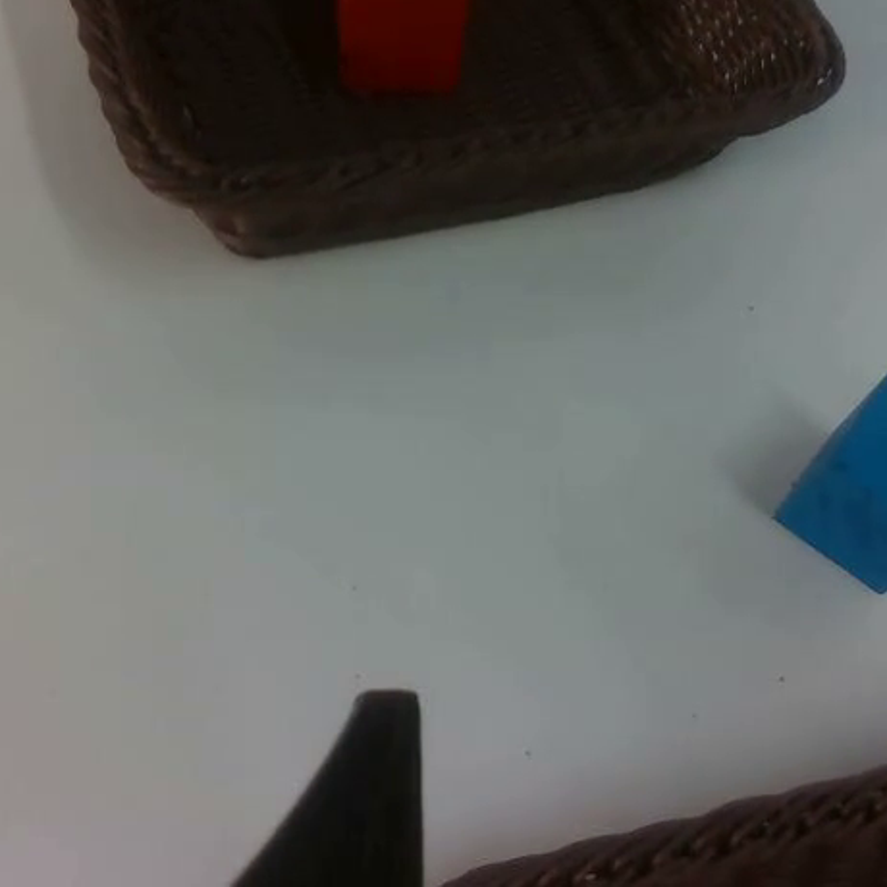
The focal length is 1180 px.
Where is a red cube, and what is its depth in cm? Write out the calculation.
Location: (402, 26)
Opposite edges: (338, 27), (463, 27)
Apparent size = 463 - 338 = 125 px
Actual size ~ 5.0 cm
Depth = focal length * actual size / apparent size = 1180 * 5.0 / 125 = 47.2 cm
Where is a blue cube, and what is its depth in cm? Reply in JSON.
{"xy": [886, 483], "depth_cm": 41.2}
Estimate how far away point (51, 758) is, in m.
0.376
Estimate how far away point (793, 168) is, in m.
0.548
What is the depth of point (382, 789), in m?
0.094
